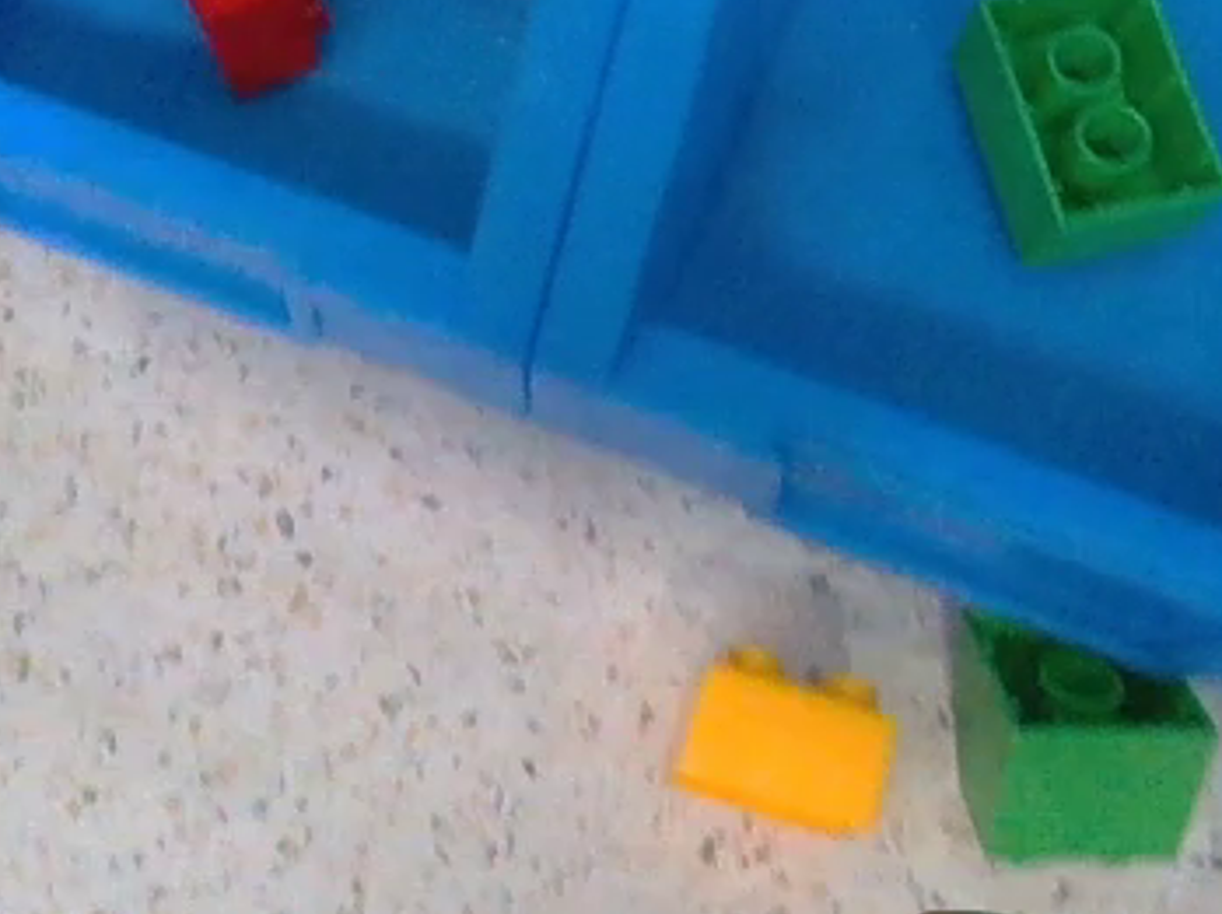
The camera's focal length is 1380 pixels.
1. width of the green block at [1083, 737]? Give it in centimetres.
The green block at [1083, 737]: about 4.0cm.
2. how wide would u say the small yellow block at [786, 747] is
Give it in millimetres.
Approximately 32mm.
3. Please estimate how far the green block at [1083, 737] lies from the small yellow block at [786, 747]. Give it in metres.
About 0.046m apart.
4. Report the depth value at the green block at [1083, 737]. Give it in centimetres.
Around 21.4cm.
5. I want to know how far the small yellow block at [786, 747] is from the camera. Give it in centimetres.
About 21.7cm from the camera.
